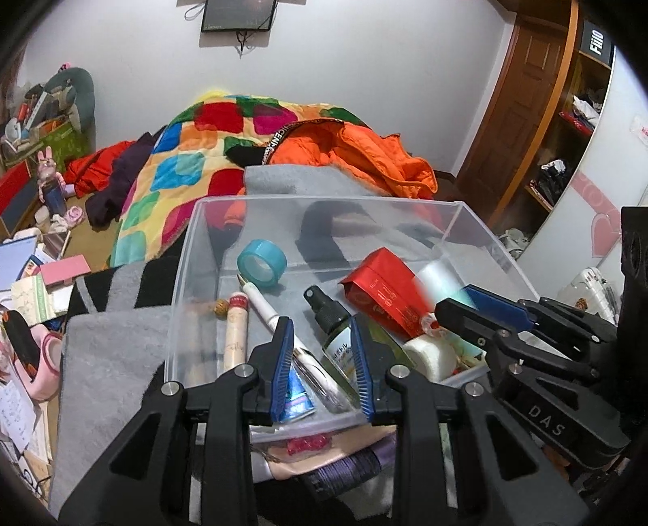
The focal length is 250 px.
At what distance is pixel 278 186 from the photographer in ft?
1.10

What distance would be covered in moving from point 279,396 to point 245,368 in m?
0.01

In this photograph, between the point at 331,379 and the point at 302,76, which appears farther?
the point at 302,76

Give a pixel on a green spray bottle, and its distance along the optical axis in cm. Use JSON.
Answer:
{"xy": [336, 336], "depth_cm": 14.7}

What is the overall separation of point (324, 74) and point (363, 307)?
1.66 m

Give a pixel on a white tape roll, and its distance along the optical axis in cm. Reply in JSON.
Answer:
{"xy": [429, 356], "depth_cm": 14.8}

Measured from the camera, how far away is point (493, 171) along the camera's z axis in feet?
5.58

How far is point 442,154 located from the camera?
2.04m

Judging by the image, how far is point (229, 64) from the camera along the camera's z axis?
1.06m

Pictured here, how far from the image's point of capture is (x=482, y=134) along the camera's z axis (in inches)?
67.82

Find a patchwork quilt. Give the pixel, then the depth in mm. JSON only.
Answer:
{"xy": [170, 178], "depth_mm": 464}

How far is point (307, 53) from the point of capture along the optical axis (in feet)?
3.75

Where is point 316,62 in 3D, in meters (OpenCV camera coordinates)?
(-0.047, -1.261, 1.208)

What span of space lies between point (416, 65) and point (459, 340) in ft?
6.49

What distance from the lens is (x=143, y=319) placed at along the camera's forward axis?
157mm

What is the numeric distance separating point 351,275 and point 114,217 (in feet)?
2.55

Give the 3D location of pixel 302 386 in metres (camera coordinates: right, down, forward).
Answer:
(-0.015, 0.083, 0.150)

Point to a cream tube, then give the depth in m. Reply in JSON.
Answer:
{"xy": [236, 328], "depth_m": 0.164}

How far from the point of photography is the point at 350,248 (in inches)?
9.34

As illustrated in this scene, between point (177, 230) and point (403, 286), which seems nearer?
point (403, 286)

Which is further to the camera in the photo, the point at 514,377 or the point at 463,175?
the point at 463,175

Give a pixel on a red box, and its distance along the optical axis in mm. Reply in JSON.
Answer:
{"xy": [385, 291], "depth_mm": 196}

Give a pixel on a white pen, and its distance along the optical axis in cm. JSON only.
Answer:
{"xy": [263, 304], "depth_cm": 18.6}
